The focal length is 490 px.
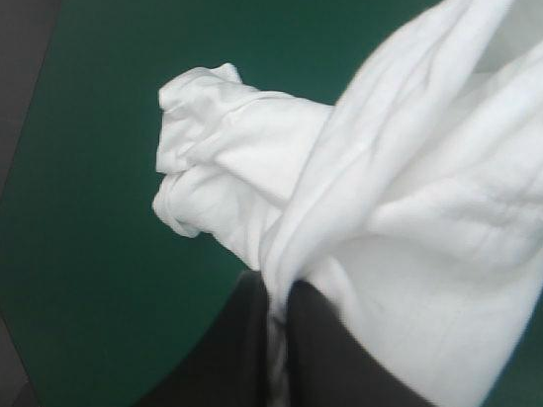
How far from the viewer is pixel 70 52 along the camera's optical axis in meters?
0.597

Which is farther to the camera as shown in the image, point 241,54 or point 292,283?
point 241,54

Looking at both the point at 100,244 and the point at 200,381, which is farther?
the point at 100,244

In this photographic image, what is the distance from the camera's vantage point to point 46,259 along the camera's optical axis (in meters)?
0.567

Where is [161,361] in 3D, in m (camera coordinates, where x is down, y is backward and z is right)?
(0.127, -0.404, -0.089)

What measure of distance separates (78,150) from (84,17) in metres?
0.170

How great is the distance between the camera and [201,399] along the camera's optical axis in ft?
0.229

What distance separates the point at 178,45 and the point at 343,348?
1.342ft

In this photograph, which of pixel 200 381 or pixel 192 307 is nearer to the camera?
pixel 200 381

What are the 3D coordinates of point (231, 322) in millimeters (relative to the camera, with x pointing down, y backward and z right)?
(22, -93, -7)

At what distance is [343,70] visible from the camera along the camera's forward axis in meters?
0.315

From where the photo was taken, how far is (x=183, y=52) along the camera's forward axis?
437 millimetres

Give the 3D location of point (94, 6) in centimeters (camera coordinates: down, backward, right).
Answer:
(-23.4, -57.0, -21.0)

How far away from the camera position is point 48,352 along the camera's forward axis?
0.534 metres

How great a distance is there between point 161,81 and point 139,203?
0.117 meters

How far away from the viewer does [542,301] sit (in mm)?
226

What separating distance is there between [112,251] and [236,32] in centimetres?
24.0

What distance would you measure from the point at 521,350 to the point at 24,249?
57.0 cm

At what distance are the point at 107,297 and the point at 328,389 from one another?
0.436 meters

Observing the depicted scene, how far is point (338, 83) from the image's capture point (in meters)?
0.317

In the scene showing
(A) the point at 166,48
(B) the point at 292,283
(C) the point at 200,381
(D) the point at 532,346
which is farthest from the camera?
(A) the point at 166,48

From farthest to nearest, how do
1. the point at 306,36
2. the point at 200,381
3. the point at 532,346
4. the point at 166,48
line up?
the point at 166,48 → the point at 306,36 → the point at 532,346 → the point at 200,381

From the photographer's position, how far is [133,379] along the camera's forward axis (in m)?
0.426
